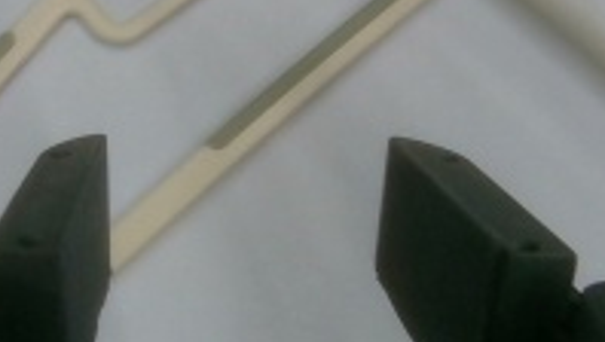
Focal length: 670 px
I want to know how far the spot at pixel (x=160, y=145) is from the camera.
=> 220 millimetres
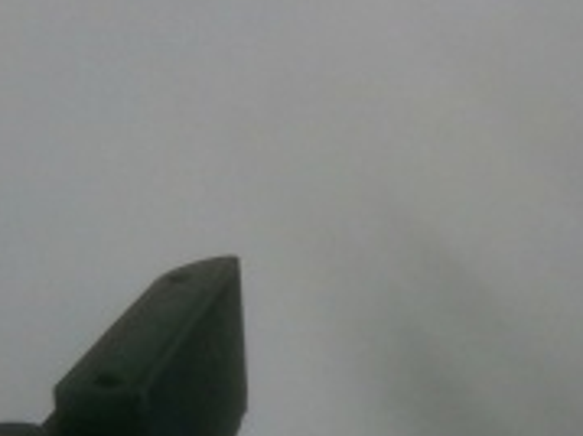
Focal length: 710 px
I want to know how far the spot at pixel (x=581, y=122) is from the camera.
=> 184 millimetres
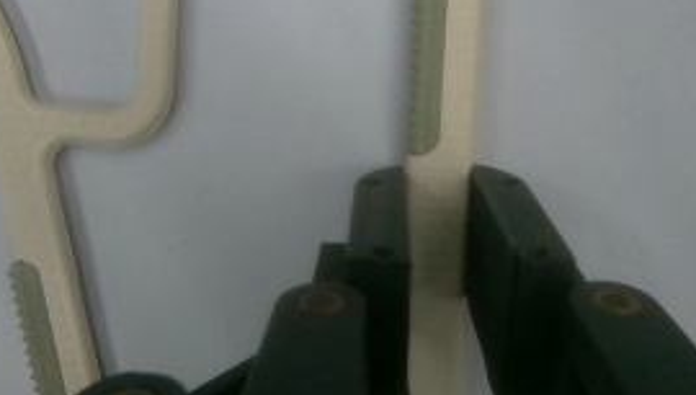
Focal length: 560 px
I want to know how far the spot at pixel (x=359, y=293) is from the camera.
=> 69 millimetres
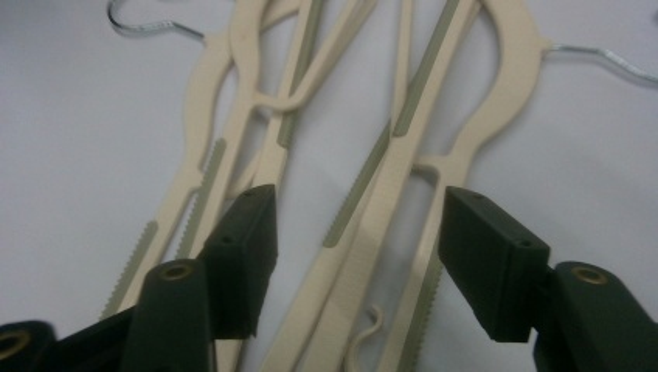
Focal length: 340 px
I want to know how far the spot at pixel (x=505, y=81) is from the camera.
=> 171 millimetres
